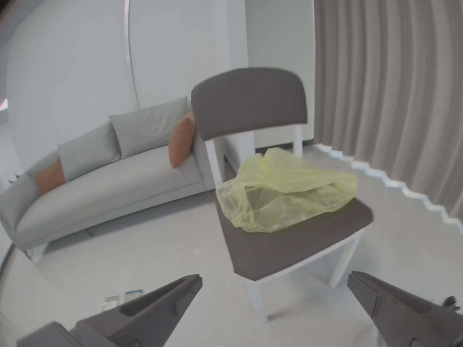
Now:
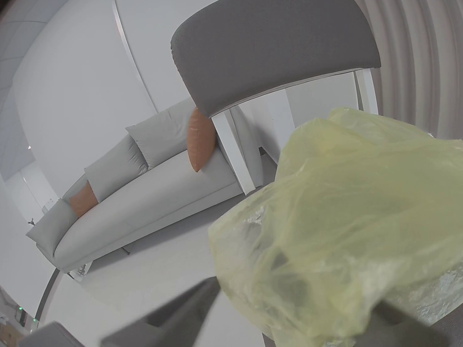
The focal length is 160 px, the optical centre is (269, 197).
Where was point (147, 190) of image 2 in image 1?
[126, 176]
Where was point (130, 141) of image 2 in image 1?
[110, 128]
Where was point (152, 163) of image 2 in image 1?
[125, 153]
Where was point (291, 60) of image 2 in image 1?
[253, 118]
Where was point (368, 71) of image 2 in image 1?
[301, 125]
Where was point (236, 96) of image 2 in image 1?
[224, 132]
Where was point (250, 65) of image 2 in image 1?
[232, 118]
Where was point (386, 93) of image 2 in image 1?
[336, 125]
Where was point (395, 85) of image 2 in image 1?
[345, 120]
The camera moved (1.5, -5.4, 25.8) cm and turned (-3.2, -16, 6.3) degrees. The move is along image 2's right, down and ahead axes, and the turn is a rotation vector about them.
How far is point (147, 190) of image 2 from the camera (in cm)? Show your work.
Same point in image 1: (126, 176)
Lens distortion: too large to triangulate
Depth ≈ 78.1 cm
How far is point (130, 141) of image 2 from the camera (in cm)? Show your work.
Same point in image 1: (110, 128)
Lens distortion: too large to triangulate
Depth ≈ 102.3 cm
